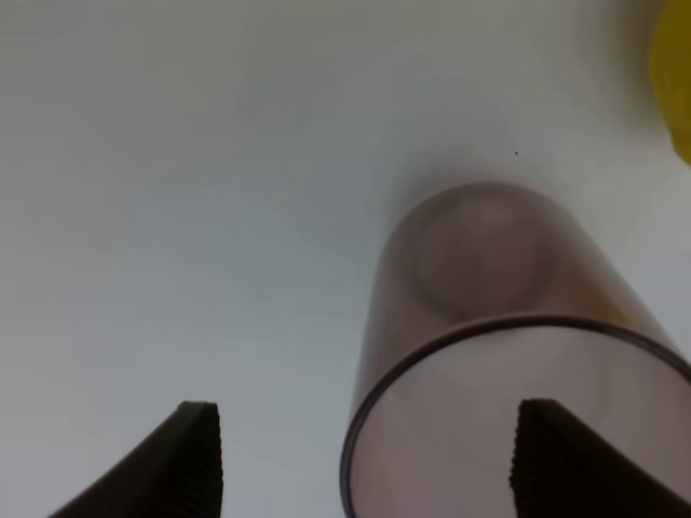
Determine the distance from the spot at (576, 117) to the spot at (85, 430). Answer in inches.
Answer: 7.9
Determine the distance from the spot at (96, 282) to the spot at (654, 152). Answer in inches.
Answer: 7.0
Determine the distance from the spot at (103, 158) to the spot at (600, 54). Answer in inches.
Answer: 5.8
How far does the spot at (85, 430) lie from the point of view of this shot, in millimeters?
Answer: 245
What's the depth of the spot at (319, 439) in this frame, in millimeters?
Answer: 239
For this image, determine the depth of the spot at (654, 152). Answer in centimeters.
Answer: 18.8
